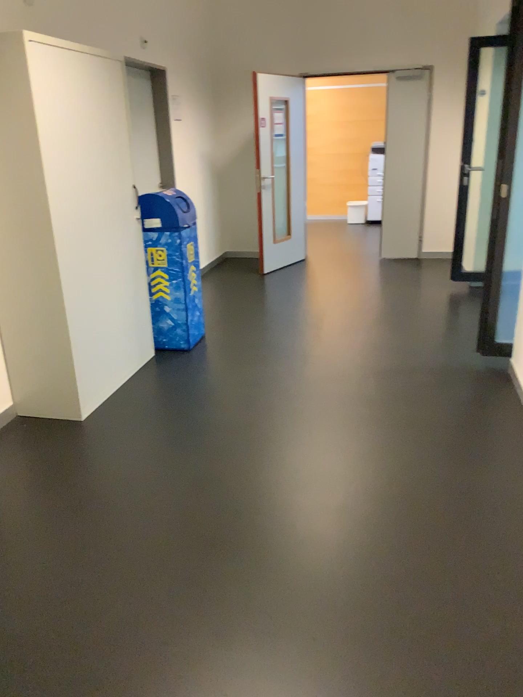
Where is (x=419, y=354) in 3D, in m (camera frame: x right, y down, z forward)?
(1.06, 0.09, 3.84)

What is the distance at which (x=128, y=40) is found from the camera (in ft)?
14.4

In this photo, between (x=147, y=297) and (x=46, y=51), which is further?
(x=147, y=297)

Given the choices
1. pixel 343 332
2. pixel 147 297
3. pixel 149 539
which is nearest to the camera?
pixel 149 539

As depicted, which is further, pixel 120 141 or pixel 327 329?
pixel 327 329

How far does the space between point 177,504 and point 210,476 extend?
0.75ft

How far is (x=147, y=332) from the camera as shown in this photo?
3.93m

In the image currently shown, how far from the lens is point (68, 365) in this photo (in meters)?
3.02

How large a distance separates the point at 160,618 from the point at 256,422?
1.34 m

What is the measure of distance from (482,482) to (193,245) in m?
2.47

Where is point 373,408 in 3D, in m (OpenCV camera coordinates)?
(0.61, 0.37, 3.14)

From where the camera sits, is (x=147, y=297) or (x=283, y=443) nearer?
(x=283, y=443)

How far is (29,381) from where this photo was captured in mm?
3150

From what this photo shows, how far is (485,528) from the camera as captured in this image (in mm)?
2180

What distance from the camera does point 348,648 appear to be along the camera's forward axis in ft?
5.55

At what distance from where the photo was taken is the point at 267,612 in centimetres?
183

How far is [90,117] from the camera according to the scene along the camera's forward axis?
9.88 ft

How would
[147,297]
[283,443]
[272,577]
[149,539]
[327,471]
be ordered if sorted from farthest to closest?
[147,297]
[283,443]
[327,471]
[149,539]
[272,577]

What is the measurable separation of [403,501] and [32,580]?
143 centimetres

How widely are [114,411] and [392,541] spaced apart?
1.74 metres

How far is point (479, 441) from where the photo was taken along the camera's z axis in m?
2.77

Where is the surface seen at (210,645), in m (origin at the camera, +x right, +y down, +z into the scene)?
(-0.15, 0.91, 1.72)

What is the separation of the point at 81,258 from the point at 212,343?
1391mm
